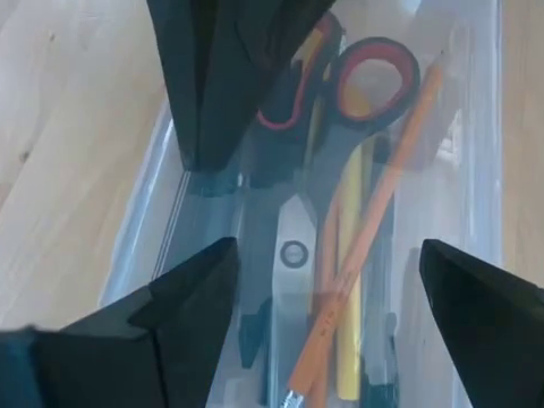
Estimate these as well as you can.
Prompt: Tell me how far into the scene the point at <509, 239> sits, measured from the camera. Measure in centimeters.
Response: About 15 centimeters.

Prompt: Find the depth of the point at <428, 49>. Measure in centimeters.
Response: About 18 centimeters.

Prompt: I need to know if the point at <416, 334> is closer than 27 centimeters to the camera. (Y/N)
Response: Y.

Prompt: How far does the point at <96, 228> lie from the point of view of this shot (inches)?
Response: About 6 inches.

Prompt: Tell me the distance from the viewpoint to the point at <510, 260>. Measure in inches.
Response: About 6 inches.

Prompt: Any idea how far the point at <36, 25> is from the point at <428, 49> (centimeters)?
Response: About 19 centimeters.

